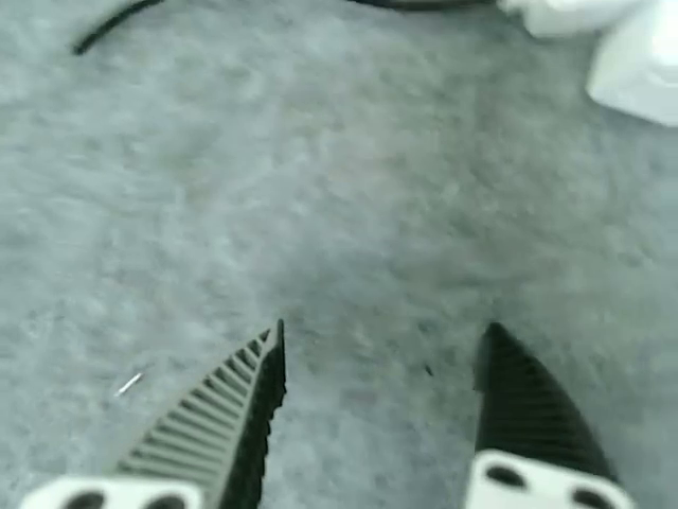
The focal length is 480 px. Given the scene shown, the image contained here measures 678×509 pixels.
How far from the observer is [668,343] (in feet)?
0.471

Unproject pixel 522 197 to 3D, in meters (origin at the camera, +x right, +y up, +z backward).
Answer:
(0.056, 0.017, -0.144)

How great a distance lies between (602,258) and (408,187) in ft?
0.203

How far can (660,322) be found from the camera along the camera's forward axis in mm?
144

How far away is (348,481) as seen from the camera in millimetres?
141

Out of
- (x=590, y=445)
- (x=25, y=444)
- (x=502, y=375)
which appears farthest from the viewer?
(x=25, y=444)

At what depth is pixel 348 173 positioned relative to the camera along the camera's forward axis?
14.3 centimetres

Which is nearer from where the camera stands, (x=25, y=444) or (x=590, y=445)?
(x=590, y=445)

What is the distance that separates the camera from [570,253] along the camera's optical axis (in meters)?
0.144

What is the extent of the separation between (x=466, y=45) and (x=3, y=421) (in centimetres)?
17.8

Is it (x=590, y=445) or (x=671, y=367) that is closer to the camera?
(x=590, y=445)

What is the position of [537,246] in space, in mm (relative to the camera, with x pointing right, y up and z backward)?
(60, 3, -144)

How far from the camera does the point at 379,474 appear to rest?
14.1cm

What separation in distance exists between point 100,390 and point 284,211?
7.5cm

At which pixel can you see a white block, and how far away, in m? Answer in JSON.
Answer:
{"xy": [636, 64], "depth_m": 0.122}

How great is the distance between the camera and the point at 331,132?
0.144 m

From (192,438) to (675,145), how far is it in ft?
0.515

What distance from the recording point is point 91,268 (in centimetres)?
14.2
